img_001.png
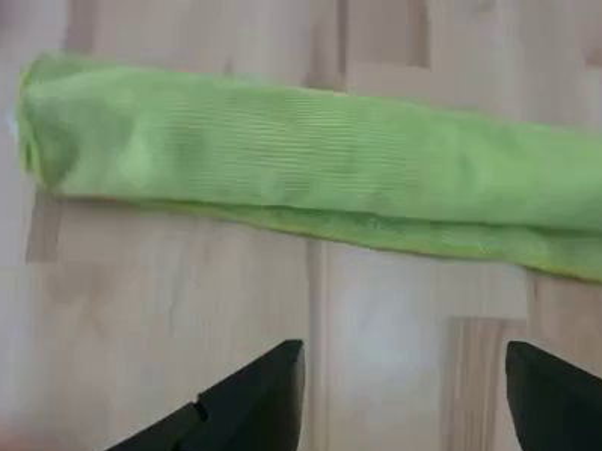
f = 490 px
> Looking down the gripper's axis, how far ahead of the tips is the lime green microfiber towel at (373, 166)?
approximately 4.3 in
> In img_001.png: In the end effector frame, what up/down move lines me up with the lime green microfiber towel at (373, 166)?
1.1 in up
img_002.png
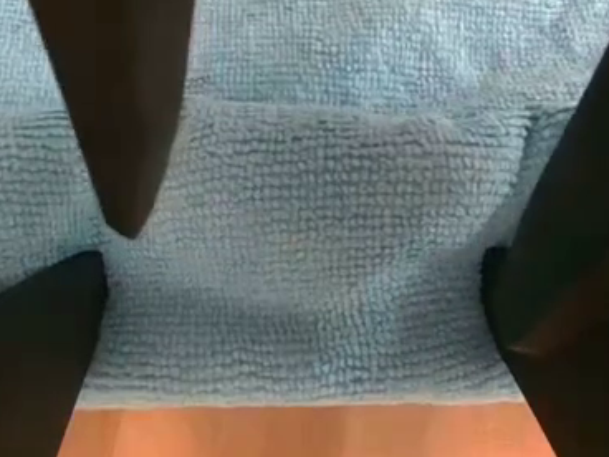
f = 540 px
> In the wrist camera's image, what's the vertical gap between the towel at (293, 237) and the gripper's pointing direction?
0.4 in up
